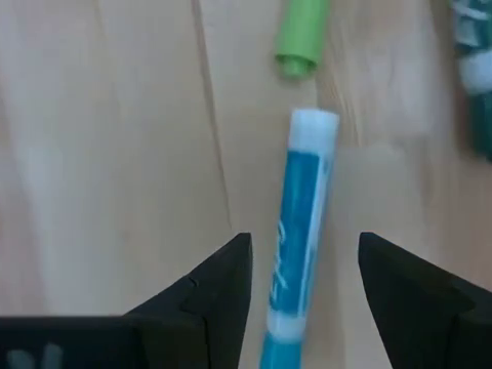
**Euclidean distance, fingertips → the teal-blue marker, in mm? No need to be exact. Reply in plain English.**
Close to 17 millimetres.

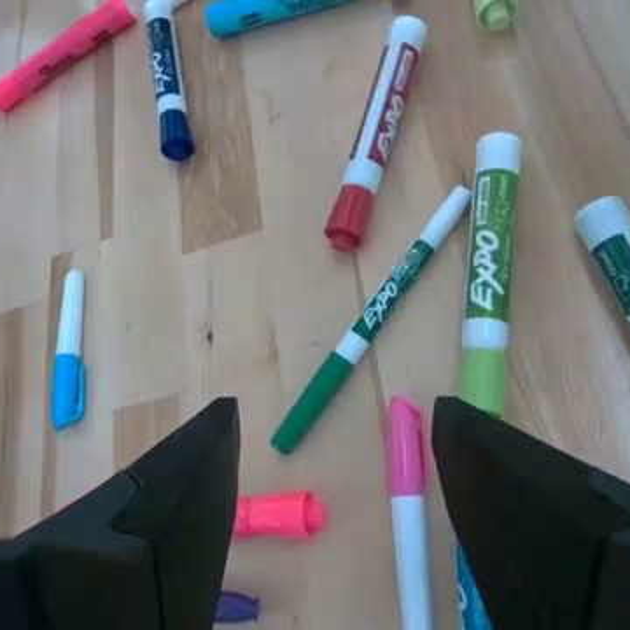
**Euclidean distance, fingertips → the slim pink-and-white marker located at (406, 510), in mm? No need to be exact. Reply in plain English.**
Close to 112 millimetres.

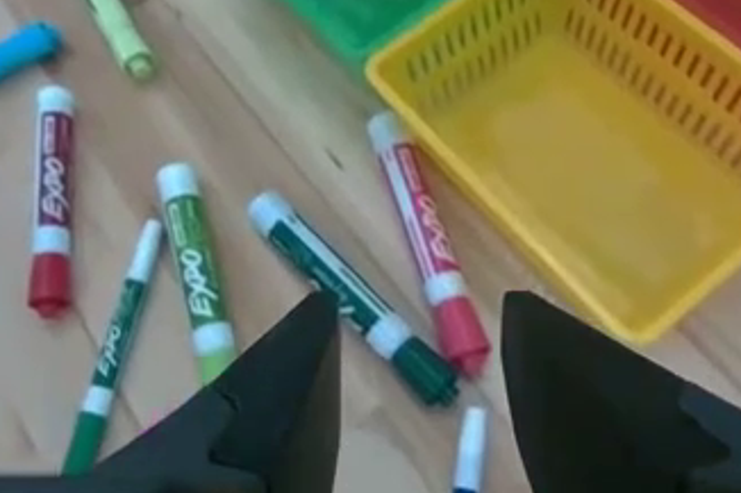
**Euclidean distance, fingertips → the yellow basket located at (598, 141), in mm? No need to be exact. Reply in plain English.**
Close to 245 millimetres.

